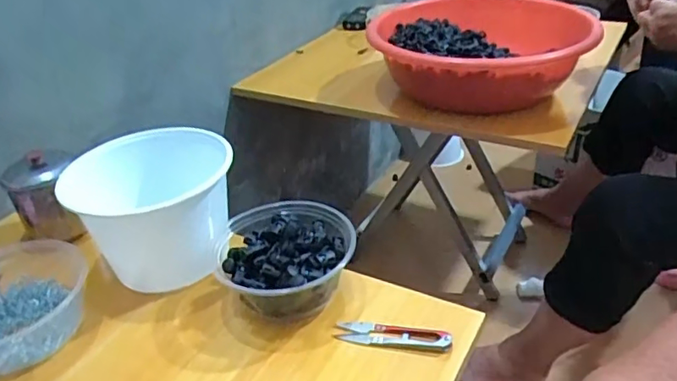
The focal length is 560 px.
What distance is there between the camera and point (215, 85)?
963 mm

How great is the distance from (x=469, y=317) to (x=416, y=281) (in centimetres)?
74.4

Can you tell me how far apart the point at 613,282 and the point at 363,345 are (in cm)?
49.1

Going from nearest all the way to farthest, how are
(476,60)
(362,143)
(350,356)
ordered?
(350,356) → (476,60) → (362,143)

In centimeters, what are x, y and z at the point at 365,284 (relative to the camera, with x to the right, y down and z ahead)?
(2.6, 9.3, 55.1)

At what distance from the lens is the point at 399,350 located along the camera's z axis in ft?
1.553

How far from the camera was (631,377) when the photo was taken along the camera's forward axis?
0.932 ft

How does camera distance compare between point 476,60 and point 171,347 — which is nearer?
point 171,347

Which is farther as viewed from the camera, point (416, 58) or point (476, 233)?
point (476, 233)

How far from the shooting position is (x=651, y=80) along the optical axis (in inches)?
43.06

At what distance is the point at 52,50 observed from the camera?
0.684 metres

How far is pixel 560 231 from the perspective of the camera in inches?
53.75

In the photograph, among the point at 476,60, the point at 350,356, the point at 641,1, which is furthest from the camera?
the point at 641,1

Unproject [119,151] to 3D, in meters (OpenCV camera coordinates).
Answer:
(-0.225, -0.040, 0.573)

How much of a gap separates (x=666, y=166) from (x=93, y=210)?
1.158 meters

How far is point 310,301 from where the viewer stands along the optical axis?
1.709ft

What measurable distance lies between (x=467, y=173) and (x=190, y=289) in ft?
4.050

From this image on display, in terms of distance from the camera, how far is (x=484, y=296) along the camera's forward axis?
1.203 metres

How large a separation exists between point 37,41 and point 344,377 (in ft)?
1.743

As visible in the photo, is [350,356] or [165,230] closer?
[350,356]

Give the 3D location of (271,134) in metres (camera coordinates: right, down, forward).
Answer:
(-0.141, -0.118, 1.168)

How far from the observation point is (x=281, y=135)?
1.212 metres

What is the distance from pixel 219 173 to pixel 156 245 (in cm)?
9.2
